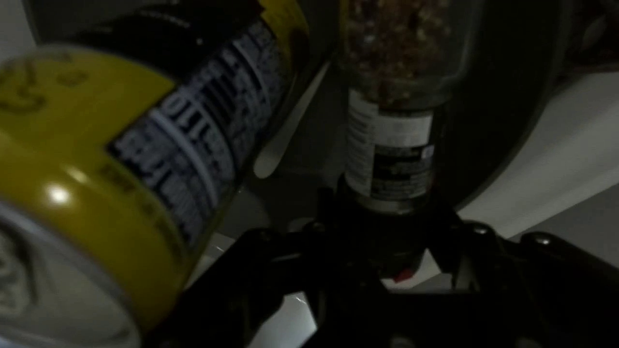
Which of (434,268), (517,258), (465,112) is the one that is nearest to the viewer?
(517,258)

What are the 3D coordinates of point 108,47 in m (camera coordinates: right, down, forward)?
(-0.048, -0.031, 0.085)

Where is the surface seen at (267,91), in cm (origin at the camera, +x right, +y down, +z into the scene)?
(-1.5, -2.8, 11.9)

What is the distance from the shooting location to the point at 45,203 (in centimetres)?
6.2

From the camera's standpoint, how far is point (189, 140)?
85 millimetres

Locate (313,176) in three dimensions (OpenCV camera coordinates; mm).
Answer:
(1, 1, 217)

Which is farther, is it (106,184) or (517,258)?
(517,258)

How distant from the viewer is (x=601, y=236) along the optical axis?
0.814 feet

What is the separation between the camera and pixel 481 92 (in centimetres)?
15.1

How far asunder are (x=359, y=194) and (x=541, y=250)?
2.45 inches

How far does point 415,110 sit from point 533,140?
146mm

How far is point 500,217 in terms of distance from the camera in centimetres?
25.5

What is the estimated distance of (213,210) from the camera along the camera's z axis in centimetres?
9.4

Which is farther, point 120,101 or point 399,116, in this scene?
point 399,116

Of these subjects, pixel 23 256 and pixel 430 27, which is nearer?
pixel 23 256

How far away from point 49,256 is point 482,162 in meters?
0.153

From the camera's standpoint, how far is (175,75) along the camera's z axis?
0.088 metres

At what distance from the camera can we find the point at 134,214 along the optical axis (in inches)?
2.77

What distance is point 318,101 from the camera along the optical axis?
0.189m

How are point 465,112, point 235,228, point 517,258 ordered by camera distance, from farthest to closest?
point 235,228 > point 465,112 > point 517,258

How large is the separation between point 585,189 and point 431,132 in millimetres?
176

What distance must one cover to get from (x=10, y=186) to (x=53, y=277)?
1.8cm
